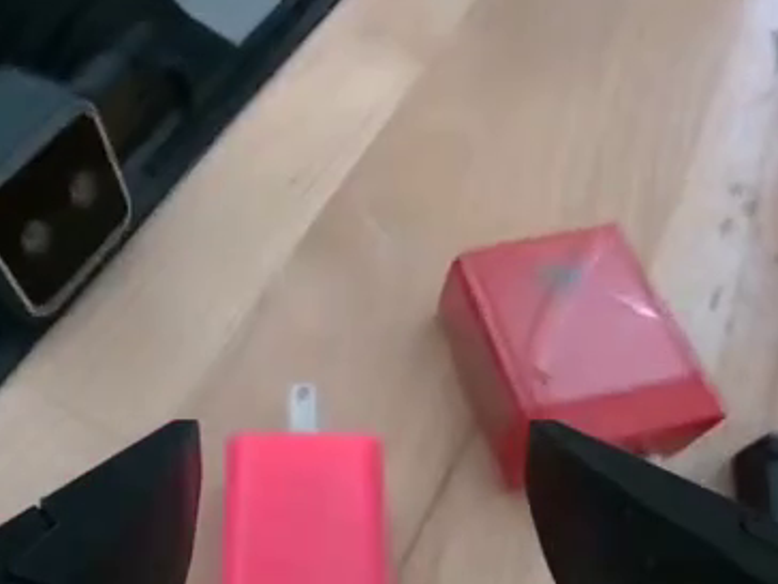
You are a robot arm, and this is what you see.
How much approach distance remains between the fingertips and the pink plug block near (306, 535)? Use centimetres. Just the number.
0.8

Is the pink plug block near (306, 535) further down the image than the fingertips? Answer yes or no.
yes

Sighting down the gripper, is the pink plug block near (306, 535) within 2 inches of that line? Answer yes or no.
yes

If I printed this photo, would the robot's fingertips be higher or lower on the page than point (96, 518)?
higher

